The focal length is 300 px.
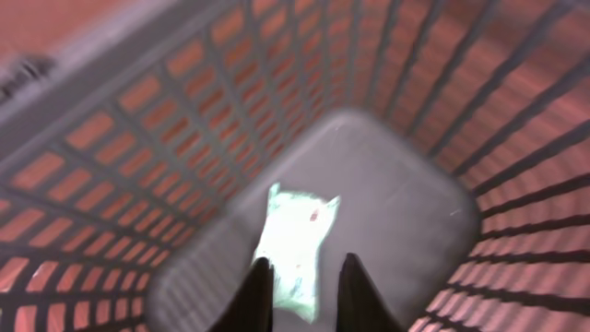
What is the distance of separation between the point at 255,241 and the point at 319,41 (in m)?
0.23

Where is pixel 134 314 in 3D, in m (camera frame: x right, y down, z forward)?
(-0.165, 0.151, 0.302)

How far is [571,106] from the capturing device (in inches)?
8.12

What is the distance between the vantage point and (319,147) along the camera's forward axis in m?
0.39

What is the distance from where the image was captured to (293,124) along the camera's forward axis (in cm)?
34.8

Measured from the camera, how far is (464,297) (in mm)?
258

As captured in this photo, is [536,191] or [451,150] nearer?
[536,191]

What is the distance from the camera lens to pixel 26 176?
168 mm

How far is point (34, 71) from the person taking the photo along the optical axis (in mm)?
143

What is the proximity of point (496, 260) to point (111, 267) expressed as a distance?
0.35 meters

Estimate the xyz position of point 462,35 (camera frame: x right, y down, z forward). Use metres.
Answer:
(0.129, -0.102, 0.230)

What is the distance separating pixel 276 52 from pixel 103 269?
0.24 m

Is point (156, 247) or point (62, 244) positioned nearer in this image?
point (62, 244)

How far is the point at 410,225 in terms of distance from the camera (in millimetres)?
346

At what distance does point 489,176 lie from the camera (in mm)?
304

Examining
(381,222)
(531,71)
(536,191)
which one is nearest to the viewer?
(531,71)

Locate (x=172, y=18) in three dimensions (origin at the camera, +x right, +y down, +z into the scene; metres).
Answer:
(-0.071, -0.085, 0.171)

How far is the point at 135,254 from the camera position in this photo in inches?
11.46

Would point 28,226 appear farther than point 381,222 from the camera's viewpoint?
No

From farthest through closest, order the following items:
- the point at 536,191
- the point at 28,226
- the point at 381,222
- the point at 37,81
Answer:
the point at 381,222
the point at 536,191
the point at 28,226
the point at 37,81

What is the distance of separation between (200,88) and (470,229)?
1.033ft

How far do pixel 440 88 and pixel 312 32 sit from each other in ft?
0.42

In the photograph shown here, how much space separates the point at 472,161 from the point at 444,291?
13.5 cm
